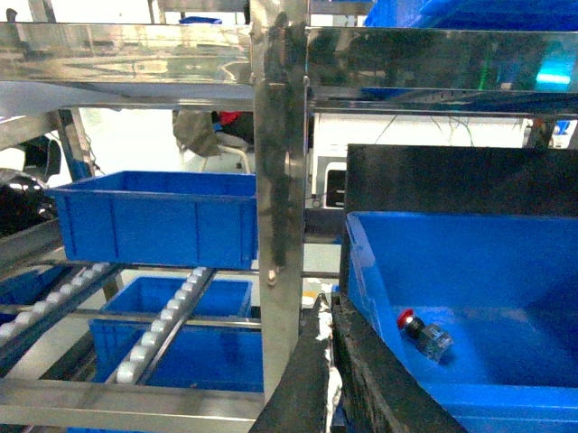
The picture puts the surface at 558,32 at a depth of 8.8 inches.
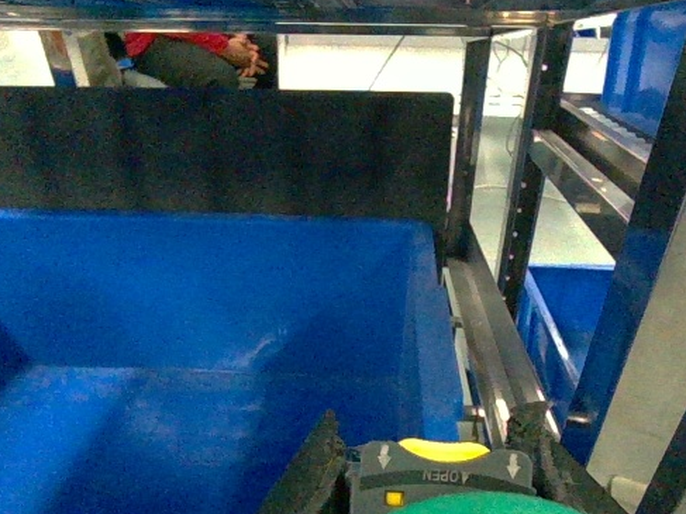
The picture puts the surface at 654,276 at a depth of 8.3 inches.
